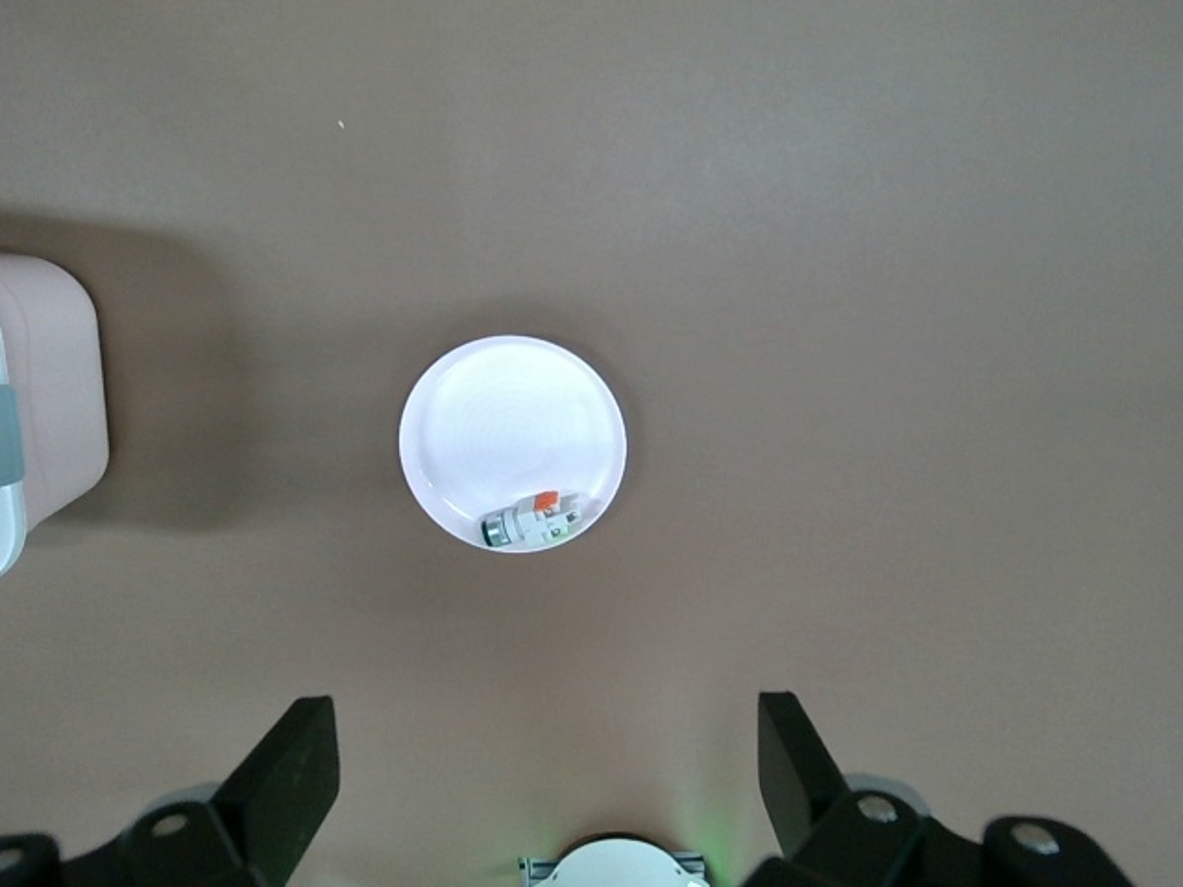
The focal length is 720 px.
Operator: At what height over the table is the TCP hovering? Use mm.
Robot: about 433 millimetres
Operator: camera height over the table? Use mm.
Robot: about 573 millimetres
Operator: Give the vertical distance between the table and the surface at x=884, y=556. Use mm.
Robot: about 0 millimetres
